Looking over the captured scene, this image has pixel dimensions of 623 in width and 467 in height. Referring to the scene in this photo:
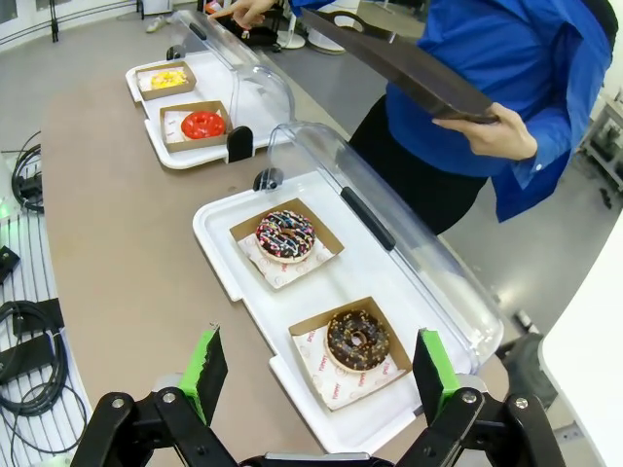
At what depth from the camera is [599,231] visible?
2.521m

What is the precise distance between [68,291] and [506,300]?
6.692ft

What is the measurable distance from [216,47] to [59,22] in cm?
365.4

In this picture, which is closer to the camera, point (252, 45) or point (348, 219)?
point (348, 219)

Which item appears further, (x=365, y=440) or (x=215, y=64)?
(x=215, y=64)

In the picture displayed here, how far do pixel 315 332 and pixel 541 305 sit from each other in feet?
6.503

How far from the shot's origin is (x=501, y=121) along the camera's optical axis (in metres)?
0.392

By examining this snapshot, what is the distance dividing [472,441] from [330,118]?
96.63 inches

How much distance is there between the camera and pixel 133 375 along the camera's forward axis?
0.415 meters

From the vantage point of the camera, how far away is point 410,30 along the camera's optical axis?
4.208m

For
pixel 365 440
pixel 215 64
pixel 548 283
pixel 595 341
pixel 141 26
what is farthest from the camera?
pixel 141 26

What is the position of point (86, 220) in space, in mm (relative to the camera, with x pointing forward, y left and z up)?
(538, 401, 37)

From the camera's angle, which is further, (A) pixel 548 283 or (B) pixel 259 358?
(A) pixel 548 283

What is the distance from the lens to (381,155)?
31.11 inches

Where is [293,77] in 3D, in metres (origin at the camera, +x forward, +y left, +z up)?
(2.668, 0.152, 1.334)

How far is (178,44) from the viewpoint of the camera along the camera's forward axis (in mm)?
815

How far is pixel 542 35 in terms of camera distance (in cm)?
43.2

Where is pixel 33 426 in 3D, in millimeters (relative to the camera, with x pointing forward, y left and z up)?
(423, 499, -332)

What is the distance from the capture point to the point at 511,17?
0.447m

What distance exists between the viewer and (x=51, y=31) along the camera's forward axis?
2.504m

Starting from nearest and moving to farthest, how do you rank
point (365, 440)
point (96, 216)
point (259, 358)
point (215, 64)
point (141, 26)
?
point (365, 440) < point (259, 358) < point (96, 216) < point (215, 64) < point (141, 26)

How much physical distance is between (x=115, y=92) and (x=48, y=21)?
335.7 centimetres

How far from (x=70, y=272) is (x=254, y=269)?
30.7 centimetres
